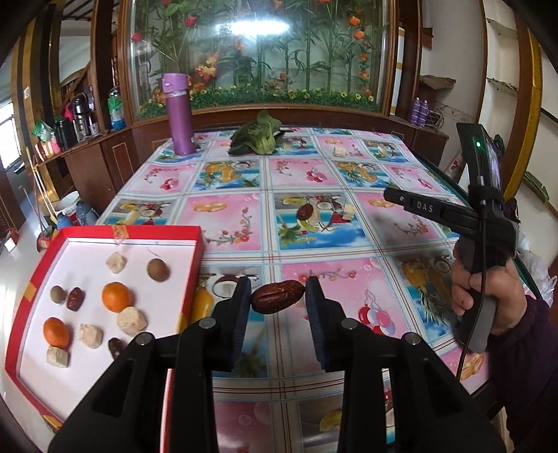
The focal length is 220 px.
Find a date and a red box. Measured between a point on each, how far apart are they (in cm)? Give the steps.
Date: pixel (277, 301), depth: about 11.3 cm
Red box: pixel (195, 251), depth: about 21.2 cm
Offset across the image: about 8.6 cm
Depth offset = 21.2 - 11.3 = 9.9 cm
Straight-line distance = sqrt(offset across the image^2 + depth offset^2) = sqrt(8.6^2 + 9.9^2) = 13.1 cm
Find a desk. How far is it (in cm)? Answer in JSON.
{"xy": [314, 244], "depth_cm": 27.2}
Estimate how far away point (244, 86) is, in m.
1.146
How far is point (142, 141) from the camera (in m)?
1.158
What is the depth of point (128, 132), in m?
1.076
